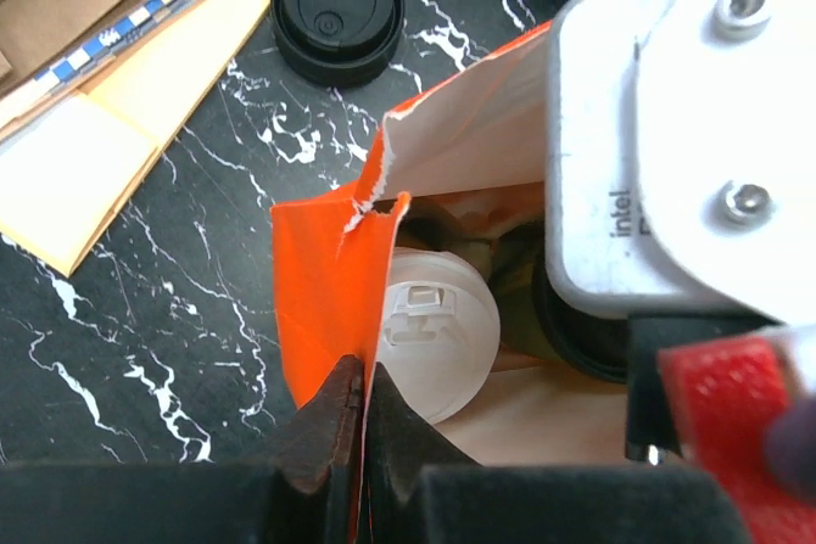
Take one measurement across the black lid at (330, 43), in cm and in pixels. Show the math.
True span ≈ 8.0 cm
Edge pixels: (277, 43), (397, 43)
Span in the image = 397 - 277 = 120 px
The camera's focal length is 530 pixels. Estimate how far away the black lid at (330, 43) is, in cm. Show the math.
Depth = focal length * true span / span in the image = 530 * 8.0 / 120 = 35.3 cm
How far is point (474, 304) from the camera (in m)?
0.203
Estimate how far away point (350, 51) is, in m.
0.339
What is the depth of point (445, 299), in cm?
19.9
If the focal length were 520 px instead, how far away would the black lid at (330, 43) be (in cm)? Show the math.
Depth = focal length * true span / span in the image = 520 * 8.0 / 120 = 34.7 cm
